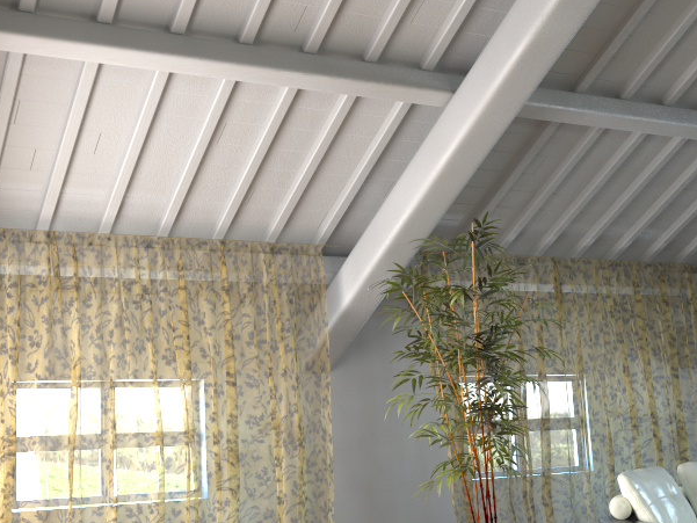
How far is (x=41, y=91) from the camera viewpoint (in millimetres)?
6135

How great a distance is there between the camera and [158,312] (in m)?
13.6

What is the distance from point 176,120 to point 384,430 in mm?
3574

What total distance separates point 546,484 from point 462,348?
990cm

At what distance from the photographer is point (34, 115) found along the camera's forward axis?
6.28 m

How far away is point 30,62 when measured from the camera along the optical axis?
5.94 m

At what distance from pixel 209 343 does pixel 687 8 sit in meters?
7.06

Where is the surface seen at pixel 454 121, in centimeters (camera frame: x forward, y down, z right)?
(667, -91, 68)

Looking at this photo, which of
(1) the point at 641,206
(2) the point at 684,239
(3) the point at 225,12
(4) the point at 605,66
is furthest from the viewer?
(2) the point at 684,239

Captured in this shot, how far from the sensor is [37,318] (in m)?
13.8

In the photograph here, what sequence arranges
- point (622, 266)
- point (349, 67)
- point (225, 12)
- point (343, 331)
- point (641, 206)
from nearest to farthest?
point (225, 12), point (349, 67), point (343, 331), point (641, 206), point (622, 266)

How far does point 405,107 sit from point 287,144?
850mm

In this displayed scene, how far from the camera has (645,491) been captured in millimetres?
5997

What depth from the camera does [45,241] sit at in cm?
1388

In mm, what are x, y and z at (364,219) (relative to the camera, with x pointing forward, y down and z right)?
(8062, -327, 126)

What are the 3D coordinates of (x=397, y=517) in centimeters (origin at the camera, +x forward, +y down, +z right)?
(879, 220, 42)

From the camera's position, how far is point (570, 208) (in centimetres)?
866

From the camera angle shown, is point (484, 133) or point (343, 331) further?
point (343, 331)

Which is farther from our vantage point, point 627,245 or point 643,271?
point 643,271

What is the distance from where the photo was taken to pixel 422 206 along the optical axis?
23.3ft

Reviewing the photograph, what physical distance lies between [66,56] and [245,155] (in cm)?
172

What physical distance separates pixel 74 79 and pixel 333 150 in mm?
1934
